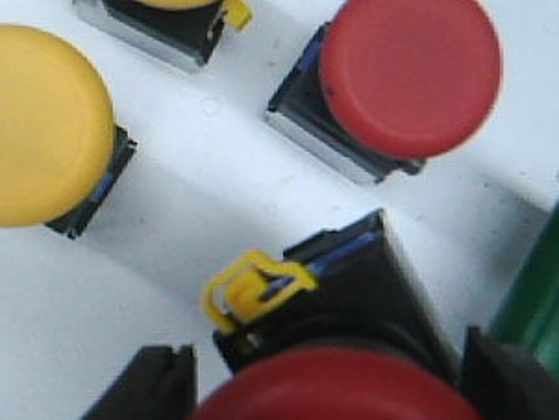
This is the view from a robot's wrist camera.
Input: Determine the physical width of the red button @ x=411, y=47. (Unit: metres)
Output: 0.038
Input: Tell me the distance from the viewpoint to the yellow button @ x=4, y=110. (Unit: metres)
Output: 0.170
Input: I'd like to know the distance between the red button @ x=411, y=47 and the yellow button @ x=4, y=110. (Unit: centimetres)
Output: 8.1
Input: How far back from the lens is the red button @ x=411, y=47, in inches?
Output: 7.4
